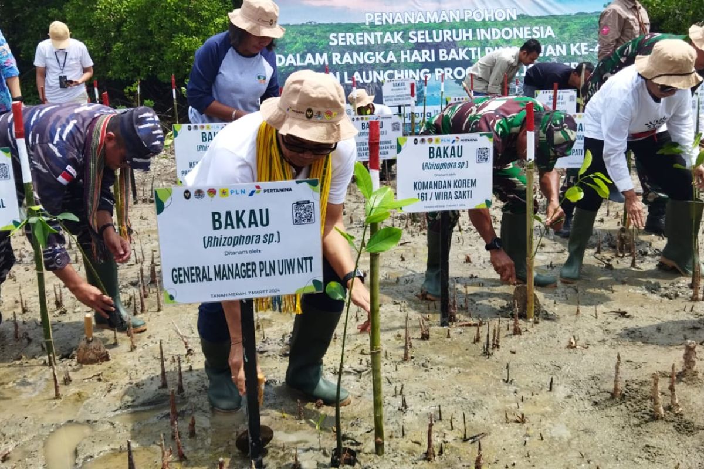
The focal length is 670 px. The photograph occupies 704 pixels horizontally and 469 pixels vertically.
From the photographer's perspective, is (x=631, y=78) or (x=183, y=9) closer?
(x=631, y=78)

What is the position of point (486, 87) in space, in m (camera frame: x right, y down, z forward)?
(1.72, -1.88, 8.56)

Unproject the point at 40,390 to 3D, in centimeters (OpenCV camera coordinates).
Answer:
(-160, 80, 345)

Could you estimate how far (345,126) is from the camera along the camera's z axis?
95.1 inches

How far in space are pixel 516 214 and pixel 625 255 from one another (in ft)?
4.88

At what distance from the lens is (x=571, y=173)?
6.32 metres

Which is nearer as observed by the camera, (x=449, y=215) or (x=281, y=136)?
(x=281, y=136)

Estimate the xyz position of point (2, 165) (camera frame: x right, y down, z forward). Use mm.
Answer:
(-1740, -343, 3344)

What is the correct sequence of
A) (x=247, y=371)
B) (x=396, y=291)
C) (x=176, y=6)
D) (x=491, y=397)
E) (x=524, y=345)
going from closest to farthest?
(x=247, y=371)
(x=491, y=397)
(x=524, y=345)
(x=396, y=291)
(x=176, y=6)

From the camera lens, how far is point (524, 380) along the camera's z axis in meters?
3.44

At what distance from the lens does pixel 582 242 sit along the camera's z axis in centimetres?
501

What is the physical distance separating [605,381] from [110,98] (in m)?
13.9

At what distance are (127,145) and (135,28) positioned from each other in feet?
37.5

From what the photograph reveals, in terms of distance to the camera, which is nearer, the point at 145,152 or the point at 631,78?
the point at 145,152

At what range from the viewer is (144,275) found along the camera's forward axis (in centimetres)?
515

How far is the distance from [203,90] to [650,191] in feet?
13.0

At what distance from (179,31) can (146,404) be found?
11.5 m

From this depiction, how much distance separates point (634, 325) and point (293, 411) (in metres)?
2.26

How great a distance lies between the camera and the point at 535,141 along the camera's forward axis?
4262 mm

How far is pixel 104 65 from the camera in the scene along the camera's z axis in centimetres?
1438

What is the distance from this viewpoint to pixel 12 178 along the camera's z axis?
3.34 m

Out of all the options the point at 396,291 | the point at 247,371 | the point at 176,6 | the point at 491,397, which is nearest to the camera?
the point at 247,371

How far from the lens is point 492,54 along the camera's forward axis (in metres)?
8.34
